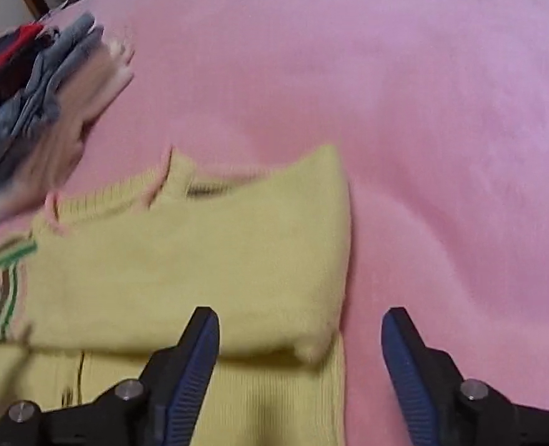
camera to the surface at column 446, row 309 distance pls
Answer in a sentence. The surface at column 446, row 309 sits about 0.159m away.
Please estimate how far the surface at column 489, row 294 lies from the surface at column 446, row 309. Tell me briefly. roughly 0.022m
If you measured from the camera, would the surface at column 10, row 173 or the surface at column 157, row 289 be closer? Tell me briefly. Closer: the surface at column 157, row 289
Say the depth of the surface at column 204, row 354. Answer in a sentence. It's about 0.106m away.
Is the surface at column 103, row 147 farther from the camera than the surface at column 385, row 421? Answer yes or no. yes
Can you measure the surface at column 10, row 173 to the surface at column 103, row 147? Tell me briefly. approx 0.109m
